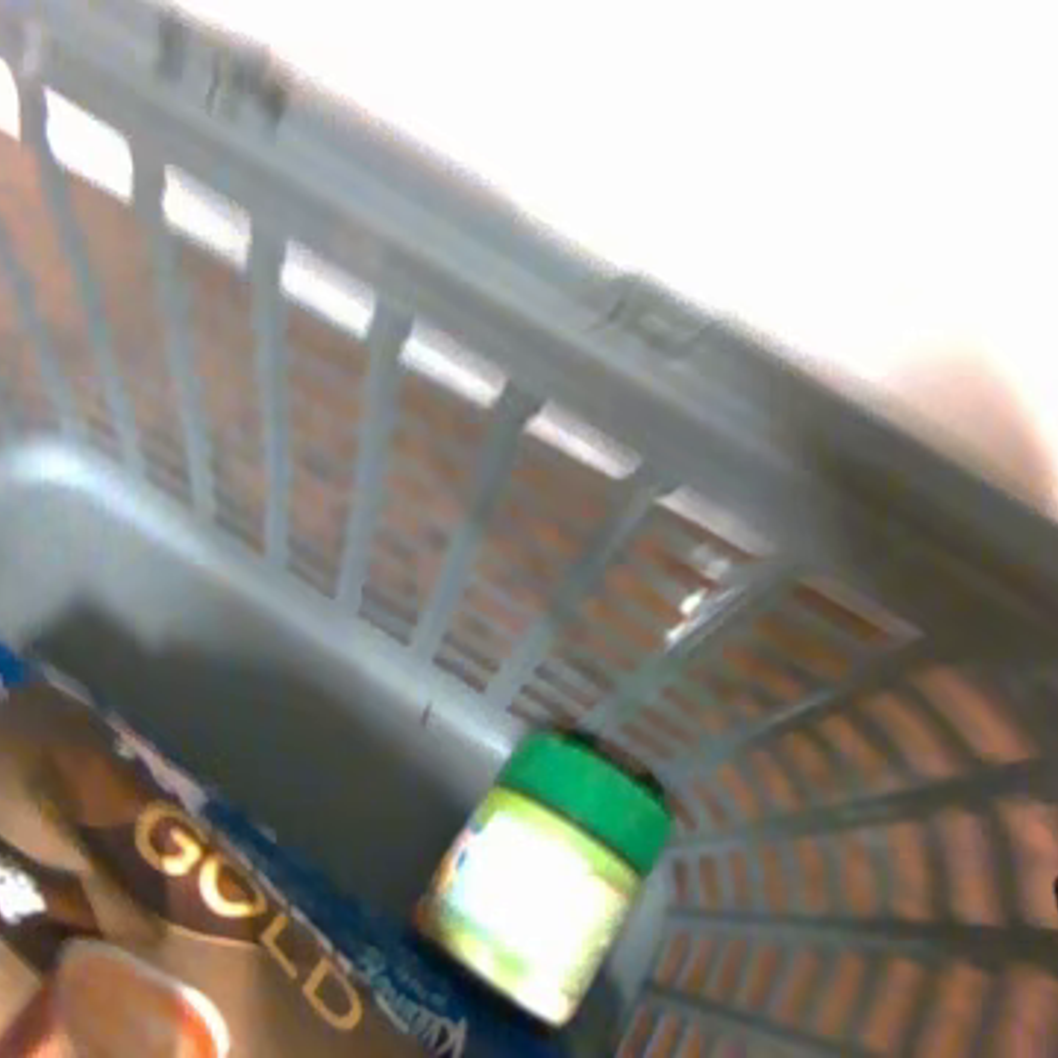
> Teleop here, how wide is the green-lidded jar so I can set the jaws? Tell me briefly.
Maybe 6.3 centimeters.
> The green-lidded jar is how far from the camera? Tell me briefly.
The depth is 33.4 centimeters.
